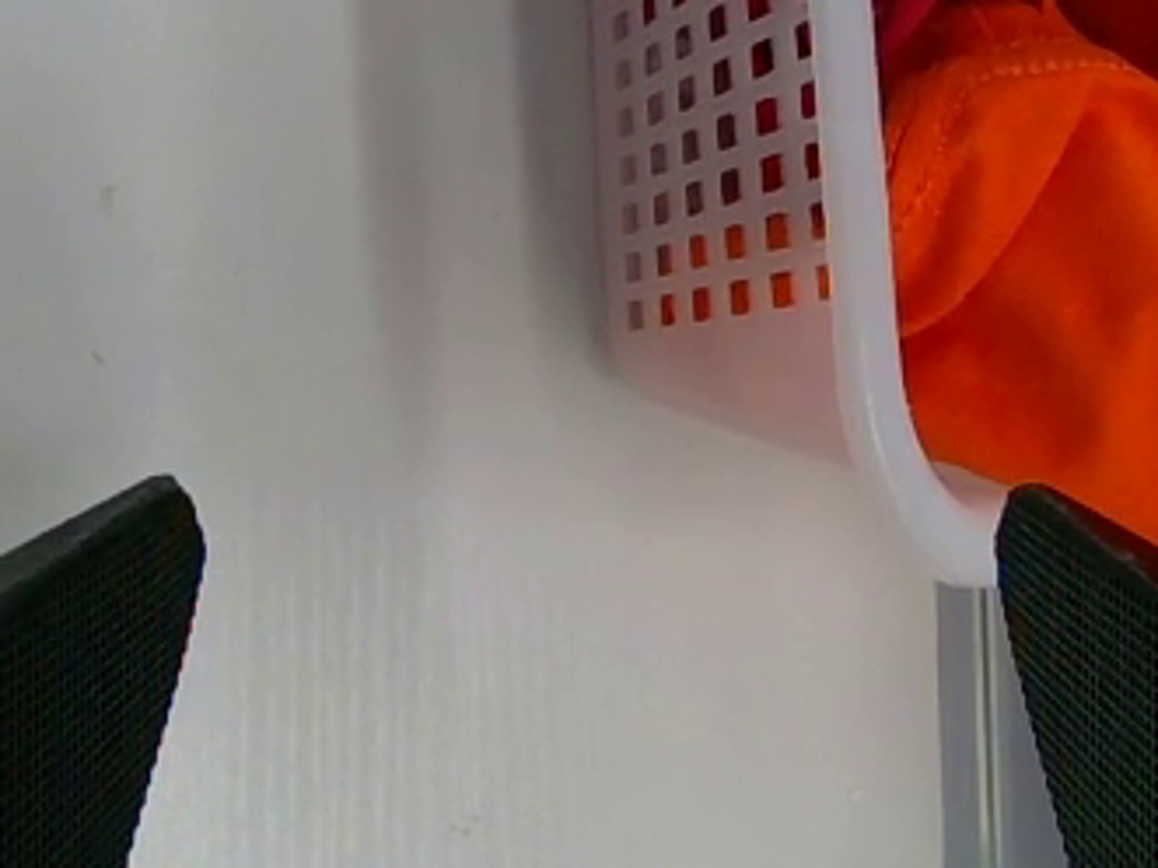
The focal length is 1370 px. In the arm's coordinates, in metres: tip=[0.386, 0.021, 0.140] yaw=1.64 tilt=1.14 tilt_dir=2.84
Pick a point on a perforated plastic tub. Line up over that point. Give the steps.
Perforated plastic tub: pixel (736, 89)
Going straight down, the gripper lands at: (162, 519)
Error right in the image ≈ 0.077 m
Error up in the image ≈ 0.080 m
Image right, in the arm's axes = (cos(yaw), sin(yaw)) = (cos(1.64), sin(1.64)) = (-0.069, 0.998)
Image up, in the arm's axes = (-sin(yaw), cos(yaw)) = (-0.998, -0.069)
Move = error right × image right + error up × image up = 0.077 × (-0.069, 0.998) + 0.080 × (-0.998, -0.069) = (-0.085, 0.071) m
Target = tip + move = (0.386, 0.021) + (-0.085, 0.071) = (0.301, 0.092) m
Length of the move = √((-0.085)² + 0.071²) = 0.111 m
Already lined up (within 0.02 m)? 0.111 ≥ 0.02, so no
